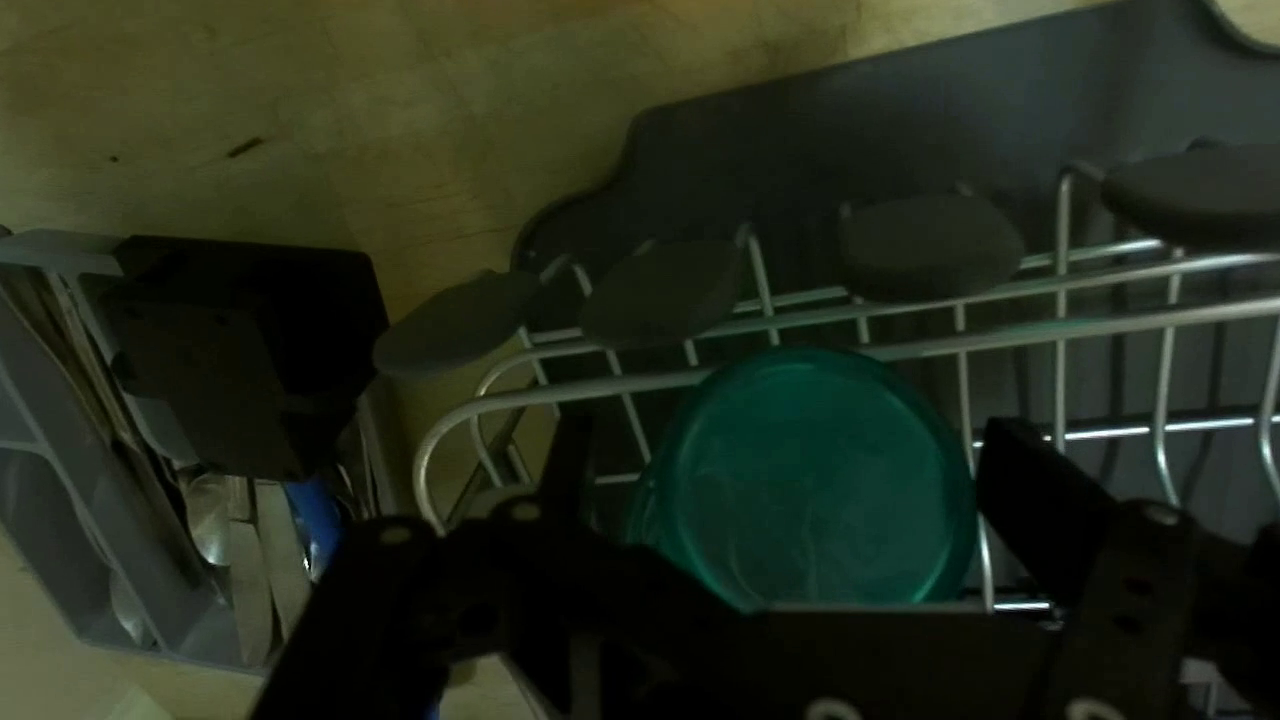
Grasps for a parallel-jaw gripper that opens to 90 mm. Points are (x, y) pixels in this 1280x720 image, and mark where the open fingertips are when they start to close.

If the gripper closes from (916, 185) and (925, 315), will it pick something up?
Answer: Yes

